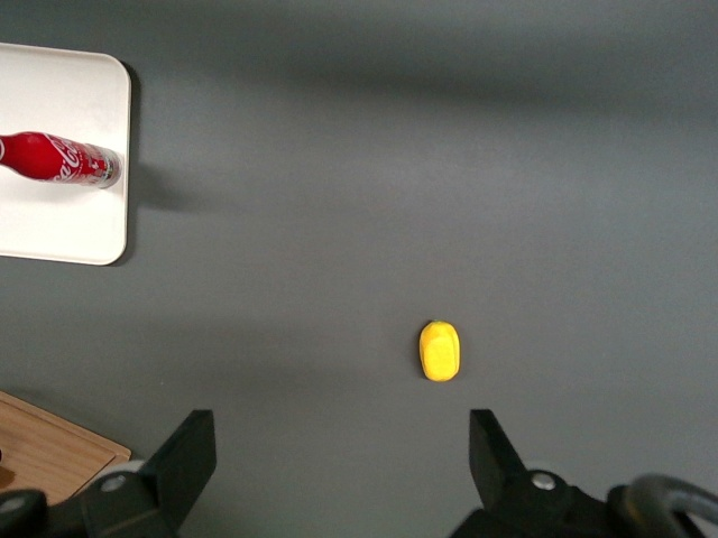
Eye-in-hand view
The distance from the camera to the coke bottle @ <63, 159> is 45 cm.
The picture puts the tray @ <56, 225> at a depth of 56 cm.
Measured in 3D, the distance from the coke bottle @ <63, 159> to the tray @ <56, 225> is 15 cm.
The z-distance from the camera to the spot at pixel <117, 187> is 56 cm.
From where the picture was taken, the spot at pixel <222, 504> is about 61 cm away.
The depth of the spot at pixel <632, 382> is 59 cm.
